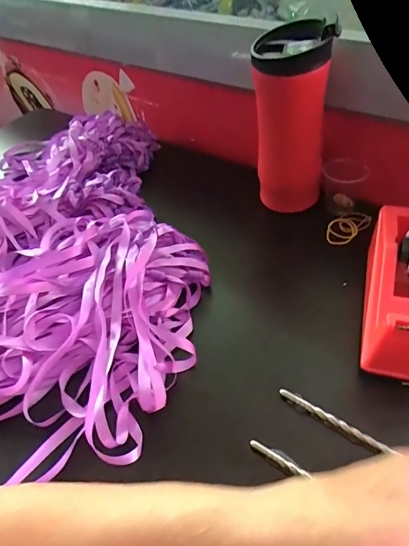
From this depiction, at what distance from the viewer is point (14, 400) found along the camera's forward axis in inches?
14.36

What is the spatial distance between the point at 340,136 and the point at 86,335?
354 millimetres

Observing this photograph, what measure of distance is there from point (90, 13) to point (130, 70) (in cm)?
8.8

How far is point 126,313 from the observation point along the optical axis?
39.7 centimetres

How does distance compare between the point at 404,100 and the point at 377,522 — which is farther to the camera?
the point at 404,100

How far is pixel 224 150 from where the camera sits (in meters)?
0.68

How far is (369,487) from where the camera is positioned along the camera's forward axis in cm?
18.4

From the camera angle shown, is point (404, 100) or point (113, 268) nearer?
point (113, 268)

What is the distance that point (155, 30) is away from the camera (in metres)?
0.69

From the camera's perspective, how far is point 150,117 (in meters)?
0.70

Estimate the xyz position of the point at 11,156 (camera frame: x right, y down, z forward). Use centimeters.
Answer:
(-31.1, -18.8, 67.7)

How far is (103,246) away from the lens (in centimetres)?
45.5

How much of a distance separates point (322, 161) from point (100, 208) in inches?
10.72

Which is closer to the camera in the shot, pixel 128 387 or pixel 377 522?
pixel 377 522

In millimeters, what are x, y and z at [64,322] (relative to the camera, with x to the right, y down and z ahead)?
(-134, 48, 402)

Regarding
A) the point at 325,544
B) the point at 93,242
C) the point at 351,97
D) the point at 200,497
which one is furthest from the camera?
the point at 351,97

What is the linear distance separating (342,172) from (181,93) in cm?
26.8

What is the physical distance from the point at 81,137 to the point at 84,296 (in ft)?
0.94

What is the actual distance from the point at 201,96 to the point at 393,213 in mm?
324

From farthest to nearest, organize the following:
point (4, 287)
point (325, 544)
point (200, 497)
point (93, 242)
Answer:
point (93, 242) → point (4, 287) → point (200, 497) → point (325, 544)

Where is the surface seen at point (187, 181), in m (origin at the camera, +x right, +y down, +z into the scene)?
(-0.024, -0.132, 0.604)

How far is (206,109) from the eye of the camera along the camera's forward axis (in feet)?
1.99

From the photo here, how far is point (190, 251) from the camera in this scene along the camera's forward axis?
1.445 feet
